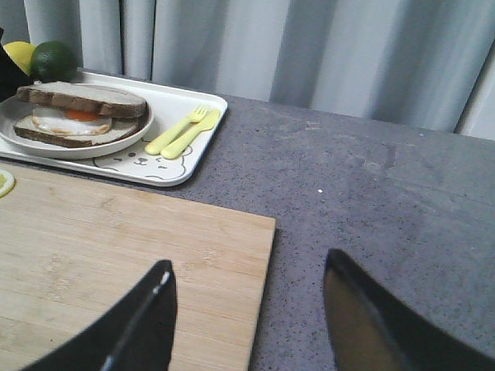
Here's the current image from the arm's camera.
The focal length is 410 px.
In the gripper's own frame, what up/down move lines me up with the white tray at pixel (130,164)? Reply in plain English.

The gripper's vertical error to the white tray at pixel (130,164), expressed in its own frame, is 9.5 cm down.

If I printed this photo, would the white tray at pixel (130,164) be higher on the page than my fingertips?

Yes.

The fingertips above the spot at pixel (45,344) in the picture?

Yes.

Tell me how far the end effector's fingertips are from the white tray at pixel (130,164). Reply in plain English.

The distance from the fingertips to the white tray is 41.4 cm.

